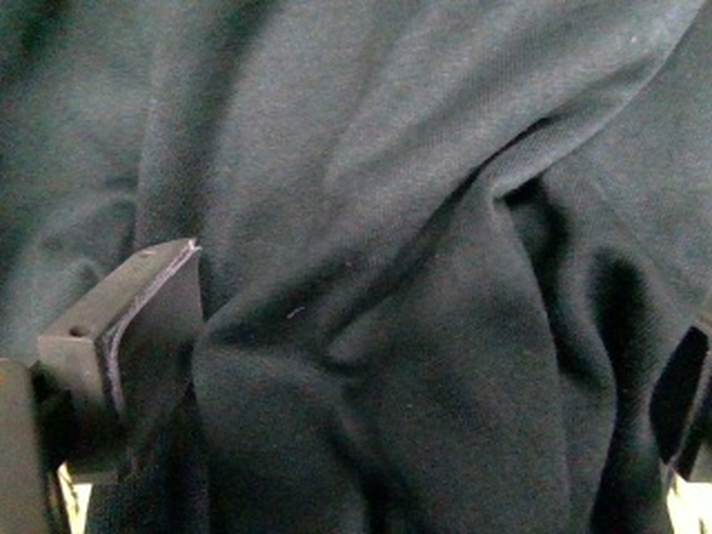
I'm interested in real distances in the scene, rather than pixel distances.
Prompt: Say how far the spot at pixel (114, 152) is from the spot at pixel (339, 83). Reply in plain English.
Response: Just about 47 mm.

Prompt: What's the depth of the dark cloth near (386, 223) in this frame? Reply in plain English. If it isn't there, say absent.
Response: Somewhere near 83 mm.

